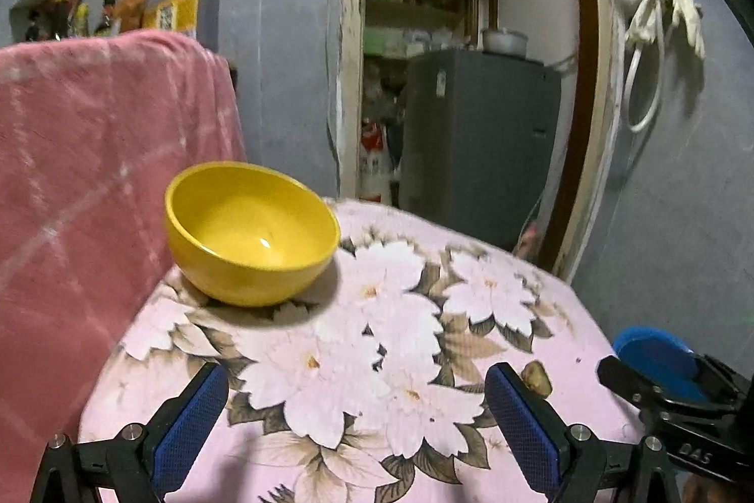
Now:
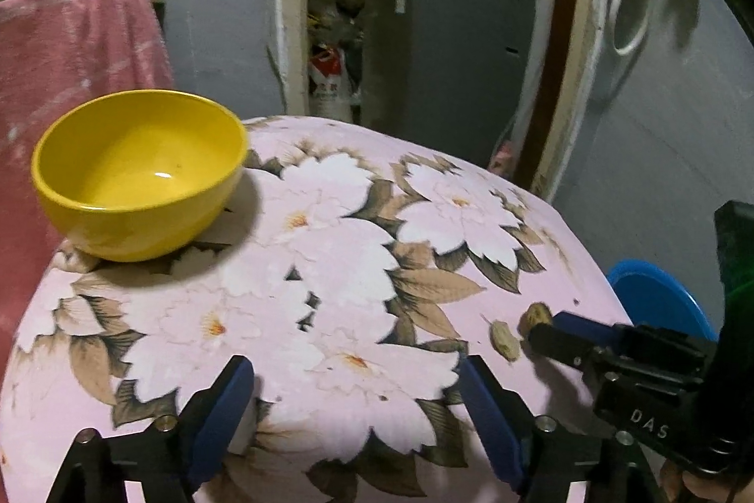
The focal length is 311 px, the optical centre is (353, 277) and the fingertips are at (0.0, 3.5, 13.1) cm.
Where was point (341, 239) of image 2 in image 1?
[402, 307]
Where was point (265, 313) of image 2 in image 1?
[347, 356]
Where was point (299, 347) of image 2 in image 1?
[373, 381]
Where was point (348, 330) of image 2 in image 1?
[407, 372]
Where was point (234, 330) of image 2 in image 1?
[326, 366]
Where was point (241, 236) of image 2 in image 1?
[327, 299]
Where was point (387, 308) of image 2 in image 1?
[434, 360]
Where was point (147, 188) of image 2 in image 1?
[257, 251]
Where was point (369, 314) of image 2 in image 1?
[422, 362]
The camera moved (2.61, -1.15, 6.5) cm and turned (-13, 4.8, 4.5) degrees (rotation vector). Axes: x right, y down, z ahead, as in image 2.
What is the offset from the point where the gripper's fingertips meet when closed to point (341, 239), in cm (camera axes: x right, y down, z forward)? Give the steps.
In image 1: (402, 307)
Lens distortion: small
Without the rotation = (402, 307) rotated by (13, -4.8, -4.5) degrees = (375, 233)
Disparity in x = 375 - 341 = 34 px
Pixels from centre = 375 - 353 = 22 px
Depth = (focal length × move right - pixels from centre × move ahead) / disparity = (311 × 2.61 - 22 × 6.5) / 34 = (811.71 - 143) / 34 = 668.71 / 34 = 19.7 cm
Right of the camera = (x - centre x) × depth / focal length = (341 - 353) × 19.7 / 311 = -0.8 cm
Down from the camera = (y - centre y) × depth / focal length = (239 - 277) × 19.7 / 311 = -2.4 cm
Offset = (right, down, depth) - fingertips = (-0.8, -2.4, 19.7) - (0.0, 3.5, 13.1) = (-0.8, -5.9, 6.6) cm
Between the fingers? no
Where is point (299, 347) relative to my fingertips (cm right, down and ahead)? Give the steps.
In image 1: (373, 381)
Lens distortion: small
Without the rotation = (373, 381) rotated by (13, -4.8, -4.5) degrees = (352, 306)
Disparity in x = 352 - 299 = 53 px
Pixels from centre = 352 - 353 = -1 px
Depth = (focal length × move right - pixels from centre × move ahead) / disparity = (311 × 2.61 - (-1) × 6.5) / 53 = (811.71 - (-6.5)) / 53 = 818.21 / 53 = 15.4 cm
Right of the camera = (x - centre x) × depth / focal length = (299 - 353) × 15.4 / 311 = -2.7 cm
Down from the camera = (y - centre y) × depth / focal length = (347 - 277) × 15.4 / 311 = 3.5 cm
Offset = (right, down, depth) - fingertips = (-2.7, 3.5, 15.4) - (0.0, 3.5, 13.1) = (-2.7, 0.0, 2.3) cm
Between the fingers? no
